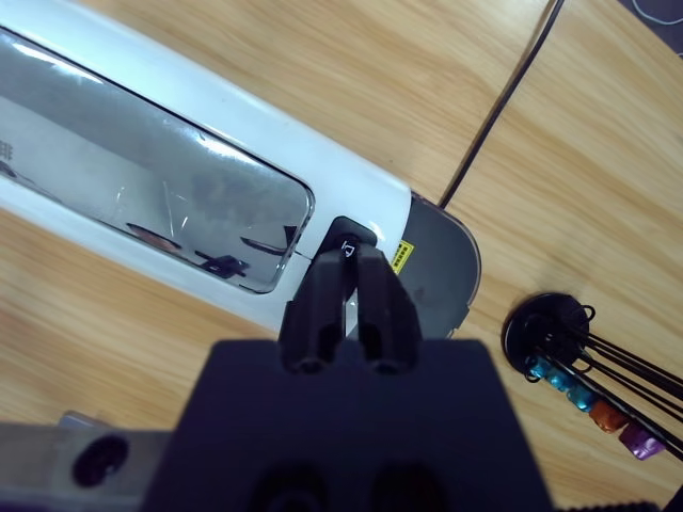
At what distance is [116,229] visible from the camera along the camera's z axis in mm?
124

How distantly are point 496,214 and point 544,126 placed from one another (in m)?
0.10

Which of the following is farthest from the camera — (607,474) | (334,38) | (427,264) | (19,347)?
(607,474)

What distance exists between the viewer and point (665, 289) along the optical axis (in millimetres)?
398

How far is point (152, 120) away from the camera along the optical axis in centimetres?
11.5

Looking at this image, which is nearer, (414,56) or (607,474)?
(414,56)

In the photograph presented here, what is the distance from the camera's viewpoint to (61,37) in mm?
110

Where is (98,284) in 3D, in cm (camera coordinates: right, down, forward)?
(-26.7, 1.5, 33.4)

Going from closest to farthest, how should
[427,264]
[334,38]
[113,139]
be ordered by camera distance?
[113,139] < [427,264] < [334,38]

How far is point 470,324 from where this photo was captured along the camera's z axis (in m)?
0.38

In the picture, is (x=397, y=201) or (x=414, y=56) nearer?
(x=397, y=201)

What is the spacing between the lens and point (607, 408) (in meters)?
0.27

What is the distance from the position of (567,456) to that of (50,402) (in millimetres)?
666

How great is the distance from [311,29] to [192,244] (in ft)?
0.94

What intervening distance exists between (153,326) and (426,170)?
0.34 metres

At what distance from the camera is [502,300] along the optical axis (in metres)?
0.38

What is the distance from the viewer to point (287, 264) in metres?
0.12

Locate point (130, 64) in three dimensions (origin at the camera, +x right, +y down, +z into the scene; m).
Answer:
(-0.082, -0.077, 0.116)

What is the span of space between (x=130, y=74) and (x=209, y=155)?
0.04 meters

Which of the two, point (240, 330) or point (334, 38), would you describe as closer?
point (334, 38)

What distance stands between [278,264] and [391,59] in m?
0.29

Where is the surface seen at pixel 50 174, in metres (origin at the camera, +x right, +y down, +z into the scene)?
(-0.112, -0.036, 0.116)

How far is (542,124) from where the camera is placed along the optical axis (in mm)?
341
